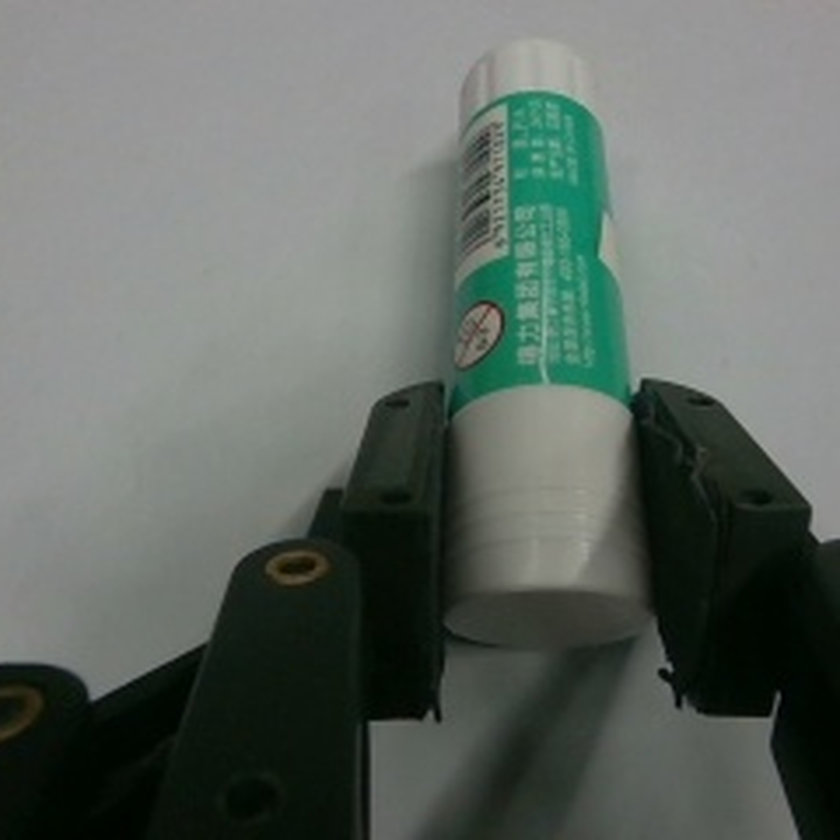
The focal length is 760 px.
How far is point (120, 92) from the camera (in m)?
0.156
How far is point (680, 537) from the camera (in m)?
0.075
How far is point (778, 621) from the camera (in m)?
0.071
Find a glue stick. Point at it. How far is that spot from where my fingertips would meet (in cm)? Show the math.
Where the fingertips would meet: pixel (533, 471), depth ≈ 11.4 cm
Glue stick: pixel (544, 537), depth ≈ 7.4 cm
Forward = object depth - fingertip depth = 7.4 - 11.4 = -4.0 cm
Right of the fingertips ≈ -0.2 cm
Down from the fingertips ≈ 0.4 cm
Distance = √(forward² + right² + down²) = √((-4.0)² + (-0.2)² + 0.4²) = 4.0 cm
